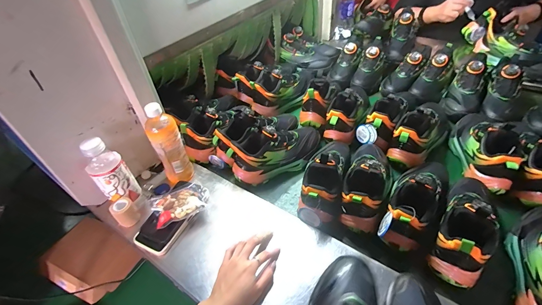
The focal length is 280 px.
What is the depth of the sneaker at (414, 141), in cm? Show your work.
Opposite edges: (442, 109), (390, 163)
True size across the line of sight ≈ 18.8 cm
Size in pixels = √((442 − 390)² + (163 − 109)²) = 75 px
Depth = focal length × true size / size in pixels = 280 × 18.8 / 75 = 70.2 cm
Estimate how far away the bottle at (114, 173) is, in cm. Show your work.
Opposite edges: (89, 138), (135, 202)
True size across the line of sight ≈ 16.8 cm
Size in pixels = √((135 − 89)² + (202 − 138)²) = 79 px
Depth = focal length × true size / size in pixels = 280 × 16.8 / 79 = 59.5 cm
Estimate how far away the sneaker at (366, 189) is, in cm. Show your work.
Opposite edges: (378, 147), (352, 230)
True size across the line of sight ≈ 19.0 cm
Size in pixels = √((378 − 352)² + (230 − 147)²) = 87 px
Depth = focal length × true size / size in pixels = 280 × 19.0 / 87 = 61.1 cm
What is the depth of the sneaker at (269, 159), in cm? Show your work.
Opposite edges: (231, 168), (320, 135)
True size across the line of sight ≈ 23.8 cm
Size in pixels = √((320 − 231)² + (168 − 135)²) = 95 px
Depth = focal length × true size / size in pixels = 280 × 23.8 / 95 = 70.1 cm
